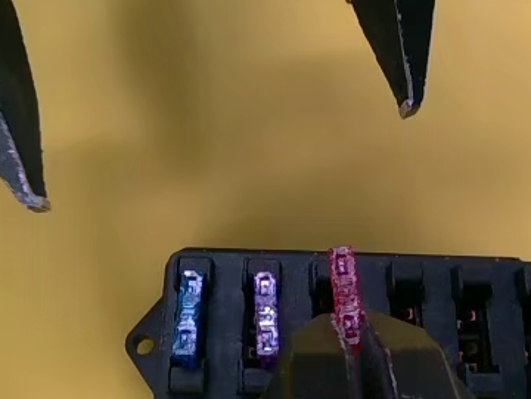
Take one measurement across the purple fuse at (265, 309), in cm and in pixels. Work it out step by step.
Real span ≈ 2.0 cm
Endpoints: (265, 272), (267, 365)
Apparent span = sqrt((267 - 265)^2 + (365 - 272)^2) = 93 px
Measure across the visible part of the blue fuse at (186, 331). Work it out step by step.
Real span ≈ 2.1 cm
Endpoints: (183, 367), (193, 270)
Apparent span = sqrt((193 - 183)^2 + (367 - 270)^2) = 98 px
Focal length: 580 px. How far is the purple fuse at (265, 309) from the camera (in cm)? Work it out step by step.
Distance = focal length * real span / apparent span = 580 * 2.0 / 93 = 12.5 cm
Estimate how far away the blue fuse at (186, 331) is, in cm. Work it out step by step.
Distance = focal length * real span / apparent span = 580 * 2.1 / 98 = 12.4 cm
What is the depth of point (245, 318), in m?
0.13
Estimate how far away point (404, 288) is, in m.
0.13
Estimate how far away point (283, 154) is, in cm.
16.7
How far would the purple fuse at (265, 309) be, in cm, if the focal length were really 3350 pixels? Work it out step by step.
Distance = focal length * real span / apparent span = 3350 * 2.0 / 93 = 72.0 cm
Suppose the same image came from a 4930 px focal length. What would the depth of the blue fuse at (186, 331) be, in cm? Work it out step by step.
Distance = focal length * real span / apparent span = 4930 * 2.1 / 98 = 105.6 cm
